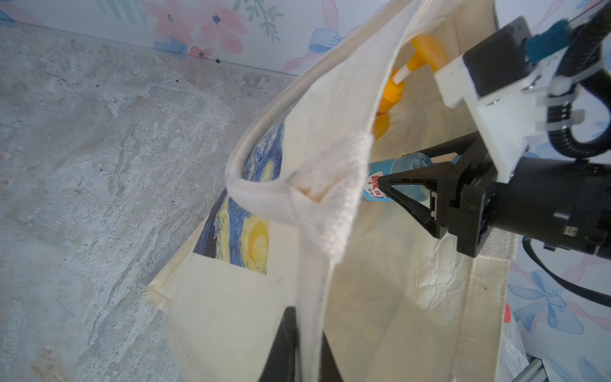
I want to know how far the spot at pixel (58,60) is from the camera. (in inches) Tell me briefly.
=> Looks like 11.4 in.
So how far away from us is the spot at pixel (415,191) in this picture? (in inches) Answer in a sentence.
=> It's roughly 8.8 in from the lens.
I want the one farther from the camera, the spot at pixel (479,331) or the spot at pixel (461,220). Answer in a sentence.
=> My answer is the spot at pixel (479,331).
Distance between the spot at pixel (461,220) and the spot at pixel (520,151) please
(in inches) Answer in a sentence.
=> My estimate is 2.3 in.
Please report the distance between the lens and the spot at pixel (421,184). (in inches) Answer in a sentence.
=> The spot at pixel (421,184) sits about 7.7 in away.
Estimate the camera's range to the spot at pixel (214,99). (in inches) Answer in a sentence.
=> It's about 14.5 in away.
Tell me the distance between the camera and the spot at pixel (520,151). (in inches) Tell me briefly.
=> 6.0 in, roughly.
